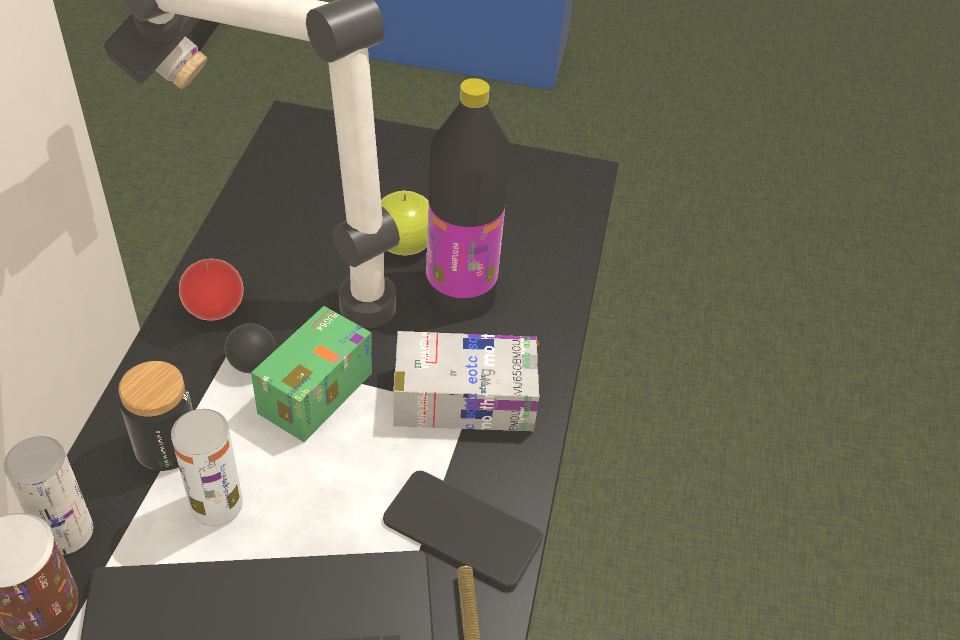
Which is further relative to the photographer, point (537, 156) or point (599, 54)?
point (599, 54)

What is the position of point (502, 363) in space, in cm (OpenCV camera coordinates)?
(2.5, 4.8, 116.1)

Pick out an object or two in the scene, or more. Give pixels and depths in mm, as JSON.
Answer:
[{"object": "can", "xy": [33, 579], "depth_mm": 917}]

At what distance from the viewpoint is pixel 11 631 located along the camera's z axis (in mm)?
970

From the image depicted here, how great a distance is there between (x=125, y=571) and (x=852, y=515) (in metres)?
1.539

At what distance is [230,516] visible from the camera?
1070mm

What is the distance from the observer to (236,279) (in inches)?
48.78

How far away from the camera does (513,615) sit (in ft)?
3.383

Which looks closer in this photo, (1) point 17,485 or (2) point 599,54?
(1) point 17,485

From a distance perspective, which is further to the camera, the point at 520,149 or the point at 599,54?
the point at 599,54

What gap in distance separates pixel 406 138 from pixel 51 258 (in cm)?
61.5

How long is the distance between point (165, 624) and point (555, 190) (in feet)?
2.548

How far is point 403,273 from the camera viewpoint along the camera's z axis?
1.337 meters

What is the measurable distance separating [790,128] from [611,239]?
0.733 m

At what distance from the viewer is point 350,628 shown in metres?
0.997

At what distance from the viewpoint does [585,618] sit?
6.289 ft

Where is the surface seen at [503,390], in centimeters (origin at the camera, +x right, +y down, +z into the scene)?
(2.5, 7.6, 113.6)

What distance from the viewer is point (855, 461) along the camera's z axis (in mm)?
2192
